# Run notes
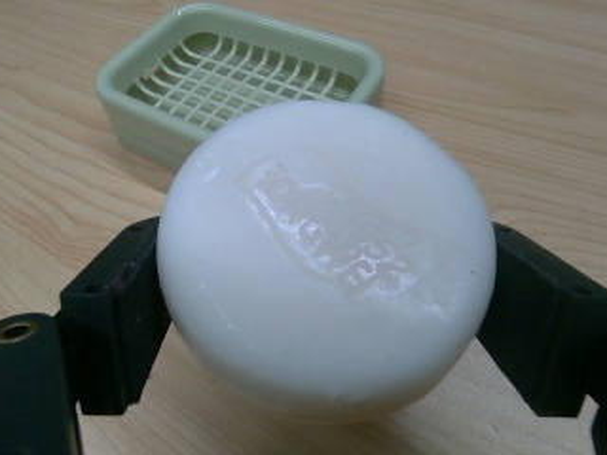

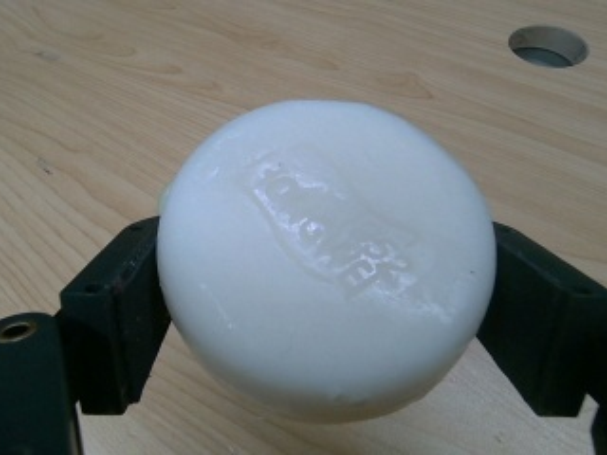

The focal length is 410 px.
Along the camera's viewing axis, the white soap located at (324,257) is 7 cm out.
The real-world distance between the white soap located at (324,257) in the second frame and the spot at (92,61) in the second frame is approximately 32 cm.
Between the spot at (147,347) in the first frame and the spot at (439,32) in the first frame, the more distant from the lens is the spot at (439,32) in the first frame.
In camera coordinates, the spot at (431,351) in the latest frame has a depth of 7 cm.
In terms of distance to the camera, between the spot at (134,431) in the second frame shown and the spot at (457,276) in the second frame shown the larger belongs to the spot at (134,431) in the second frame shown.
